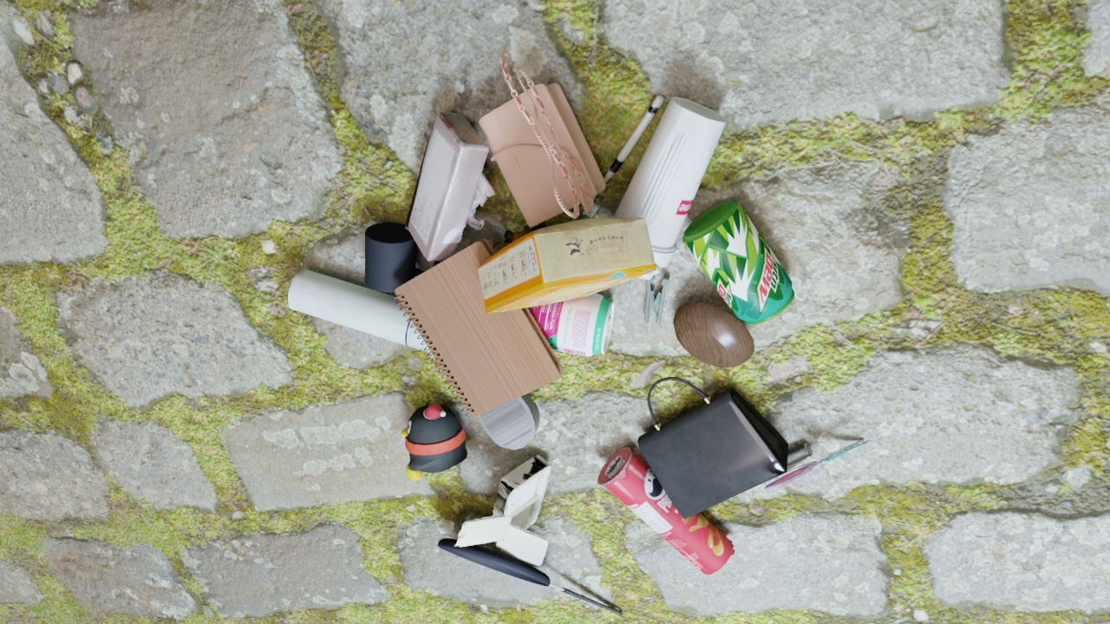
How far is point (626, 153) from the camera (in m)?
1.009
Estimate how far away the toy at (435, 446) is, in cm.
125.8
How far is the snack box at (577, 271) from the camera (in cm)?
95.4
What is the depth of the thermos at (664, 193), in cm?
98.1
